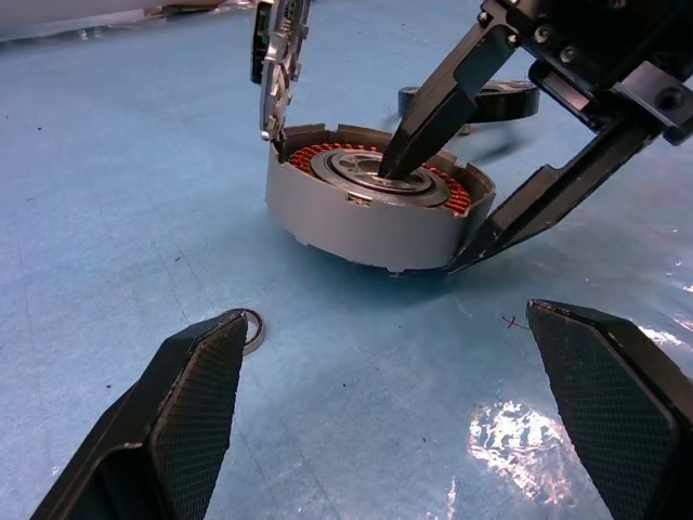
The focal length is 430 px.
As far as I can tell, the motor housing at pixel (x=375, y=211) is 15.4 cm from the camera.
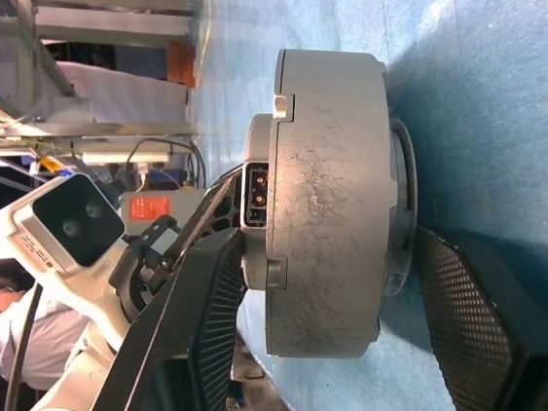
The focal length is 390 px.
As far as I can tell, the grey round motor housing at pixel (x=328, y=195) is 8.8 cm from the camera.
